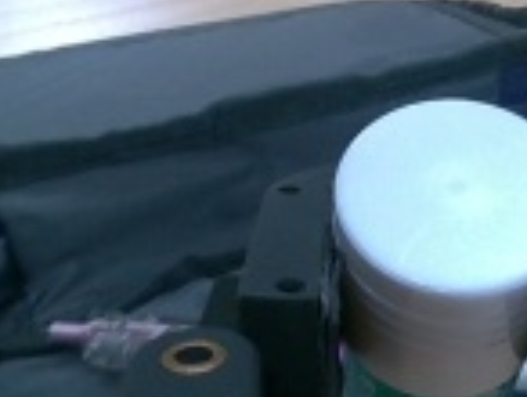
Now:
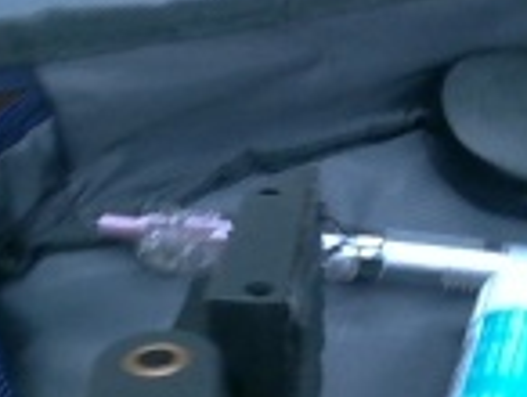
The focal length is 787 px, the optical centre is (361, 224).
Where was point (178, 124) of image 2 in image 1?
[124, 237]
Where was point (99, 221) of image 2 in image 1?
[49, 329]
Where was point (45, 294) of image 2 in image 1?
out of view
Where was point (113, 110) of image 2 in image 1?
[62, 229]
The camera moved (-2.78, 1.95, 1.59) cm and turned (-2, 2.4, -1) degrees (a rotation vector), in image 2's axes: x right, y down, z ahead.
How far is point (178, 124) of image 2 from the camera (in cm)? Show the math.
Same point in image 1: (124, 237)
Lens distortion: small
Corrected for the turn = (124, 237) rotated by (2, -2.4, 1) degrees = (88, 205)
Parallax in x = 88 - 178 = -90 px
Pixels from centre = 88 - 361 = -273 px
Depth = (focal length × move right - pixels from centre × move ahead) / parallax = (787 × (-2.78) - (-273) × 1.59) / (-90) = (-2187.86 - (-434.07)) / (-90) = -1753.79 / (-90) = 19.5 cm
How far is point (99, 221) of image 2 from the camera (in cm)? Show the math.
Same point in image 1: (49, 329)
Lens distortion: small
Corrected for the turn = (49, 329) rotated by (2, -2.4, 1) degrees = (10, 297)
Parallax in x = 10 - 99 = -89 px
Pixels from centre = 10 - 361 = -351 px
Depth = (focal length × move right - pixels from centre × move ahead) / parallax = (787 × (-2.78) - (-351) × 1.59) / (-89) = (-2187.86 - (-558.09)) / (-89) = -1629.77 / (-89) = 18.3 cm
